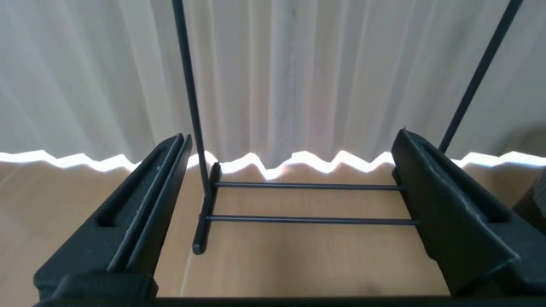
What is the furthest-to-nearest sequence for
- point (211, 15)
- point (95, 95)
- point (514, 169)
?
point (514, 169)
point (95, 95)
point (211, 15)

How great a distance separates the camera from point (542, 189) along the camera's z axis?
0.807 metres

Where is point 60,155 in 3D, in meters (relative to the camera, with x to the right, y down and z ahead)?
(-0.900, 0.010, 1.189)

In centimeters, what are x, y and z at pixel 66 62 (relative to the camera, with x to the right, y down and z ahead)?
(-67.2, -30.1, 91.3)

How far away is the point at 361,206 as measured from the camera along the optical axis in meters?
1.028

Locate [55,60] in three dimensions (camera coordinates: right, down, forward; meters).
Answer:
(-0.708, -0.305, 0.909)

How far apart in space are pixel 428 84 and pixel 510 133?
447 mm

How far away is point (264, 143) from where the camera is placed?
1096 millimetres

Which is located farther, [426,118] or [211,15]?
[426,118]

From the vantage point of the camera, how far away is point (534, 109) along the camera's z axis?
1.038 m

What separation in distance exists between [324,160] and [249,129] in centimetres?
34.6

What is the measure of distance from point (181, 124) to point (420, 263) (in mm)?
949

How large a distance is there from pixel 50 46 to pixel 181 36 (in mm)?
562

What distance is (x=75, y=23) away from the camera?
828 mm

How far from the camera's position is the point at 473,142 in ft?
3.734

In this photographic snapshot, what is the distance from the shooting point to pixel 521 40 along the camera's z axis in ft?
2.885

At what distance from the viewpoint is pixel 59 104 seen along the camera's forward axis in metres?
1.020

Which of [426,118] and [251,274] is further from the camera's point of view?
[426,118]

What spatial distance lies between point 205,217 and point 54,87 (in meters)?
0.704

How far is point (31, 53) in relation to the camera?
89.6 cm

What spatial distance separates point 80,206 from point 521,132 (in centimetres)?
173.9

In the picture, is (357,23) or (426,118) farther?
(426,118)

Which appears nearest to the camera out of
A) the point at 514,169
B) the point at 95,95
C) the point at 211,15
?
the point at 211,15
